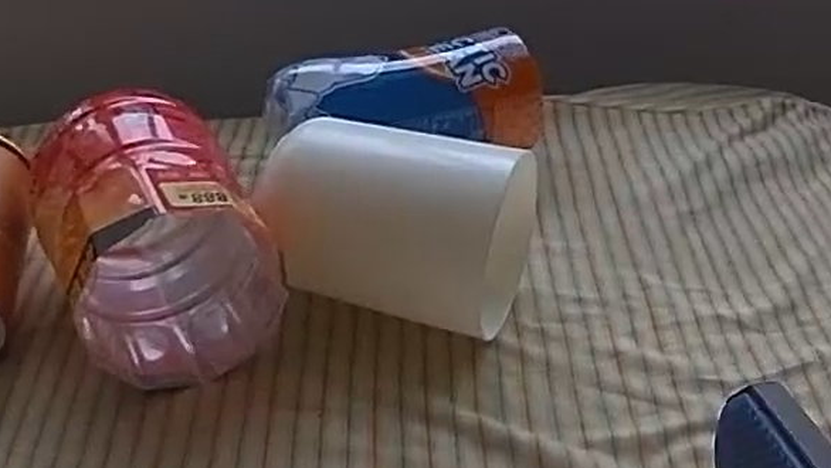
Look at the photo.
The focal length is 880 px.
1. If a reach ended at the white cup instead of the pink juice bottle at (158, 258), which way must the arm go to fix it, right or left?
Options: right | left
left
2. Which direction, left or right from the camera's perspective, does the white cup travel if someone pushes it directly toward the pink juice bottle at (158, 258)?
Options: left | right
left
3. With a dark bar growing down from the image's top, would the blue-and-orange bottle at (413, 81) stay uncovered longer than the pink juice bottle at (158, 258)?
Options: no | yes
no
